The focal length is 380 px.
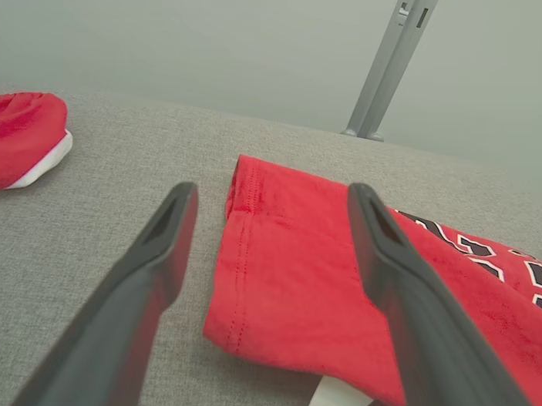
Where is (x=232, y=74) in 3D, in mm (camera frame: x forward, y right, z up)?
(709, -74, 250)

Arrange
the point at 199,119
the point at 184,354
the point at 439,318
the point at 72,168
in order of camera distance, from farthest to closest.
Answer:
the point at 199,119
the point at 72,168
the point at 184,354
the point at 439,318

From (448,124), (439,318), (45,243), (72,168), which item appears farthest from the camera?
(448,124)

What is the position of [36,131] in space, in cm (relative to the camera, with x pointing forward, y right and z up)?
(26.8, -17.4, 5.3)

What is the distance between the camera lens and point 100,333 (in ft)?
0.209

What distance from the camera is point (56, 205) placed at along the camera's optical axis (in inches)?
10.04

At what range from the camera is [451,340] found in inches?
2.63

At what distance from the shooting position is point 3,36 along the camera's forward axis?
2.061ft

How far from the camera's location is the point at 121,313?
0.221 feet

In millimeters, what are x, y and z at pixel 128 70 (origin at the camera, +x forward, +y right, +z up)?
(686, -270, 252)

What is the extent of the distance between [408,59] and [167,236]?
765 millimetres

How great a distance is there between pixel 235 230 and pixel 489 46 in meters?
0.730

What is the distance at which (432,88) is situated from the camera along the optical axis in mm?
770

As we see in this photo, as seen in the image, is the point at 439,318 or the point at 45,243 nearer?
the point at 439,318

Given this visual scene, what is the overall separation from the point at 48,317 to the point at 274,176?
0.177 m

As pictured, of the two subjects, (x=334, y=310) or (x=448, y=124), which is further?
(x=448, y=124)

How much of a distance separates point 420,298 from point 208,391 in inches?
6.05

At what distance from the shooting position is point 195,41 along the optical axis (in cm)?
66.3

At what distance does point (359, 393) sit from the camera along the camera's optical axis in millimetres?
197

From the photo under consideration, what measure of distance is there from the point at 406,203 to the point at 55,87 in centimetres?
39.5

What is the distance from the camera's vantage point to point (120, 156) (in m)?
0.314

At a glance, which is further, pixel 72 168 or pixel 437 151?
pixel 437 151

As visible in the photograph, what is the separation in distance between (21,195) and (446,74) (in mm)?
771
